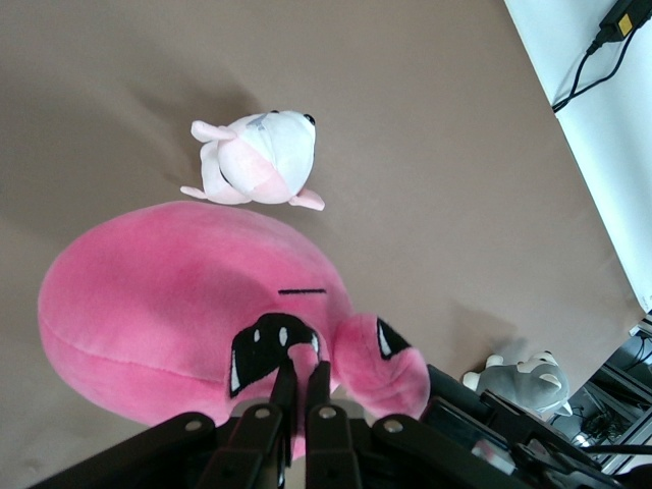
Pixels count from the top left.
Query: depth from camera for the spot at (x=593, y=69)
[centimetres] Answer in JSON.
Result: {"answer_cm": 71.5}
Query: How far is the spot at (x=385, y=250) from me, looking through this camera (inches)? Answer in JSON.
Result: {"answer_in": 27.3}
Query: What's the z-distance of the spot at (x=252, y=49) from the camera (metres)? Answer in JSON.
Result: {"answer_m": 0.504}
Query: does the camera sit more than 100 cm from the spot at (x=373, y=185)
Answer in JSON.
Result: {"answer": false}
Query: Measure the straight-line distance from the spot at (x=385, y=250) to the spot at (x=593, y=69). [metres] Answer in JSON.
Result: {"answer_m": 0.506}
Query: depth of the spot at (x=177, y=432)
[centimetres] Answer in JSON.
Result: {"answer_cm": 10.7}
